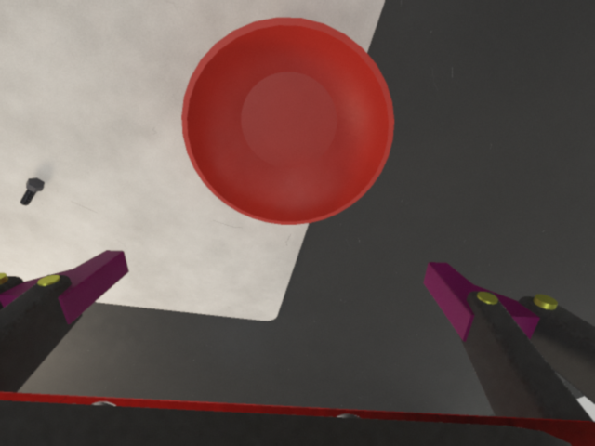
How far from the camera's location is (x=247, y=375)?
18.57 inches

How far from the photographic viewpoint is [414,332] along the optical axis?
1.264 ft

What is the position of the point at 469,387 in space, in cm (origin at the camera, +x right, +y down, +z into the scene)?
(33.1, 31.8, 52.5)

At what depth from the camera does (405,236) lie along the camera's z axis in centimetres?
26.7

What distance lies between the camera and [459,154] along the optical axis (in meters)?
0.212

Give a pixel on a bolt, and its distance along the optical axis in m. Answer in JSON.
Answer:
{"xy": [32, 189], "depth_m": 0.211}

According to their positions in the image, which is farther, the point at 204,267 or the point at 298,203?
the point at 204,267

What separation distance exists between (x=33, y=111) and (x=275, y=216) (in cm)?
17.8

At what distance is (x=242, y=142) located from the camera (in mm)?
194

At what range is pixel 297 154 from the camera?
202mm

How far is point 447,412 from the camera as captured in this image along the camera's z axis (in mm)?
617

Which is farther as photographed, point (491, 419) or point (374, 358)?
point (374, 358)

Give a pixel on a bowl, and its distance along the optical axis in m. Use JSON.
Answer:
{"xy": [287, 121], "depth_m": 0.186}

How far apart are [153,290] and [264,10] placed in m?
0.290

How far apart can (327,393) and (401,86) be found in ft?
1.806

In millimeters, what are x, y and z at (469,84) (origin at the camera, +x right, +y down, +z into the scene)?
(113, -92, 180)

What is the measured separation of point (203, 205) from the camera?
236 millimetres

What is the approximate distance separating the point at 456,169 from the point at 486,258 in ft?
0.423

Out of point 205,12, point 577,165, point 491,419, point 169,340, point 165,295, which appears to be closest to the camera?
point 491,419
